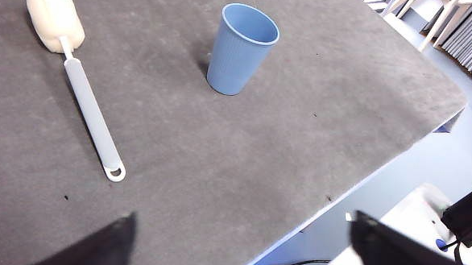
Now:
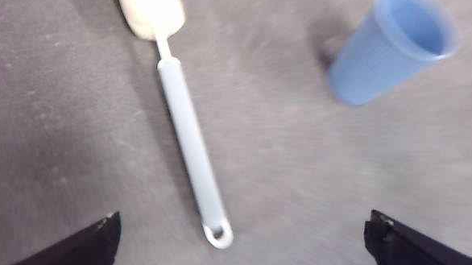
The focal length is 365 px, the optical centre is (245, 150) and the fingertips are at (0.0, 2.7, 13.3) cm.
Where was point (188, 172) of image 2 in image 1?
[90, 133]
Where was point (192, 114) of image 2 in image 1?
[92, 95]
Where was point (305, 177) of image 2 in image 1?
[189, 139]
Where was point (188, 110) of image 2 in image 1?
[89, 92]
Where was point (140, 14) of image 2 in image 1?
[48, 30]
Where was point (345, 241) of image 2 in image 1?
[222, 179]
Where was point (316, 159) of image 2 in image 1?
[198, 128]
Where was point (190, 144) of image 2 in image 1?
[91, 114]
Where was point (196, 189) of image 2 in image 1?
[97, 144]
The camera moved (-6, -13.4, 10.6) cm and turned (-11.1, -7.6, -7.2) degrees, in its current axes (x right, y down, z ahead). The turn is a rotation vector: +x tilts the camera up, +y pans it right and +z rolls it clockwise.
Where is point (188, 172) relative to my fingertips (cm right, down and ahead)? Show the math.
Same point in image 1: (90, 133)
Lens distortion: small
With the camera's turn undone = (90, 133) rotated by (11.1, 7.6, 7.2) degrees = (148, 47)
Shift in y = 47 - 172 = -125 px
Pixels from centre = 47 - 150 = -103 px
Depth = (focal length * move down - pixels from centre * move ahead) / shift = (365 * (-13.4) - (-103) * 10.6) / (-125) = (-4891 - (-1091.8)) / (-125) = -3799.2 / (-125) = 30.4 cm
Right of the camera = (x - centre x) * depth / focal length = (188 - 245) * 30.4 / 365 = -4.7 cm
Down from the camera = (y - centre y) * depth / focal length = (172 - 150) * 30.4 / 365 = 1.8 cm
From the fingertips = (right, down, depth) - fingertips = (-4.7, 1.8, 30.4) - (0.0, 2.7, 13.3) = (-4.7, -0.9, 17.1) cm
Between the fingers? no
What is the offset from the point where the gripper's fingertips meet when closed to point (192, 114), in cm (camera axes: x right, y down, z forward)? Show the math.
Same point in image 1: (92, 95)
Lens distortion: small
With the camera's turn undone = (92, 95) rotated by (11.1, 7.6, 7.2) degrees = (152, 8)
Shift in y = 8 - 114 = -106 px
Pixels from centre = 8 - 150 = -142 px
Depth = (focal length * move down - pixels from centre * move ahead) / shift = (365 * (-13.4) - (-142) * 10.6) / (-106) = (-4891 - (-1505.2)) / (-106) = -3385.8 / (-106) = 31.9 cm
Right of the camera = (x - centre x) * depth / focal length = (192 - 245) * 31.9 / 365 = -4.6 cm
Down from the camera = (y - centre y) * depth / focal length = (114 - 150) * 31.9 / 365 = -3.1 cm
From the fingertips = (right, down, depth) - fingertips = (-4.6, -3.1, 31.9) - (0.0, 2.7, 13.3) = (-4.6, -5.8, 18.6) cm
Between the fingers? no
